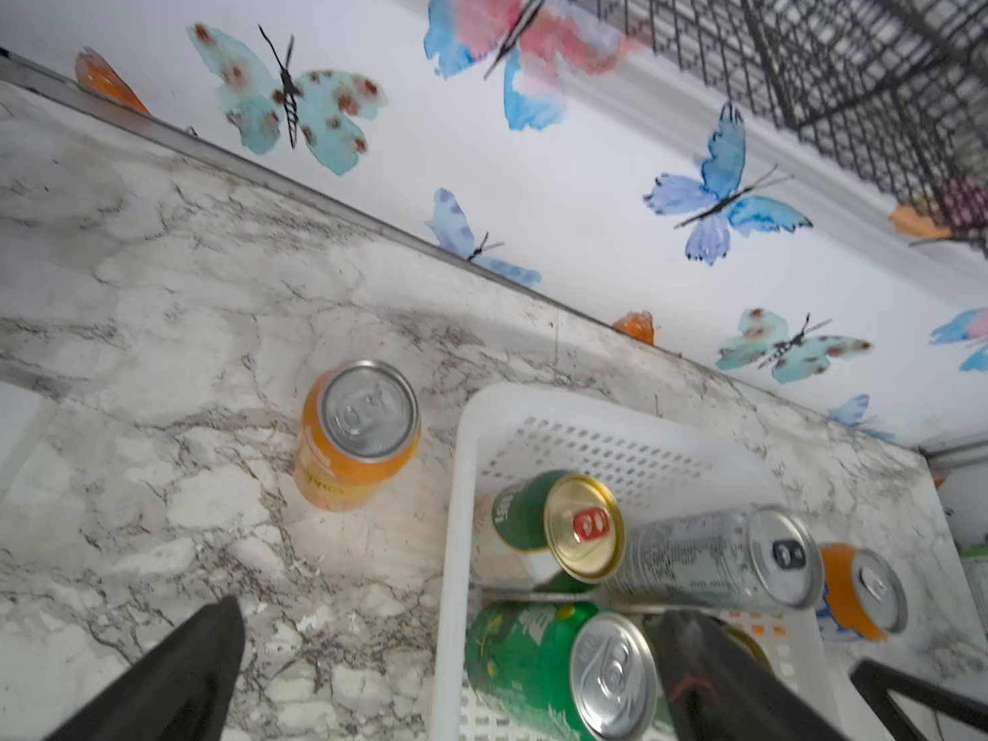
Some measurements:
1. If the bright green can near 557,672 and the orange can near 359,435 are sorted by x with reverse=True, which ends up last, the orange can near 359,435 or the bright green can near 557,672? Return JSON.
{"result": "the orange can"}
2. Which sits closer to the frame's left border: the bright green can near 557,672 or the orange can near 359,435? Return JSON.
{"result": "the orange can"}
